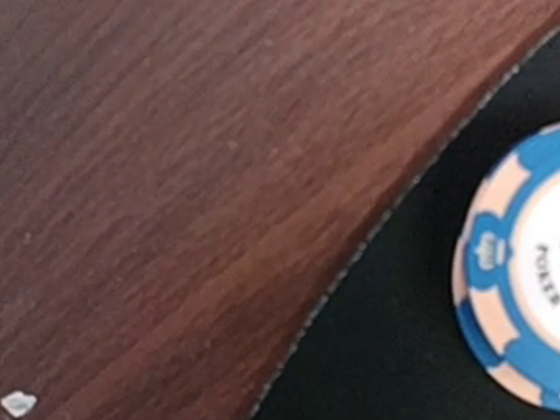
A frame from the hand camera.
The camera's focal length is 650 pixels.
Relative to the camera, the point at (346, 248) sits at a depth of 10 centimetres.
The camera sees the point at (380, 384) at a depth of 10 centimetres.
The z-distance from the camera to the point at (344, 252) is 10 centimetres.
Relative to the camera, the point at (359, 121) sits at a depth of 10 centimetres.
The z-distance from the camera to the point at (114, 405) is 11 centimetres.
The depth of the point at (315, 77) is 11 centimetres.
The point at (466, 129) sits 10 centimetres from the camera.
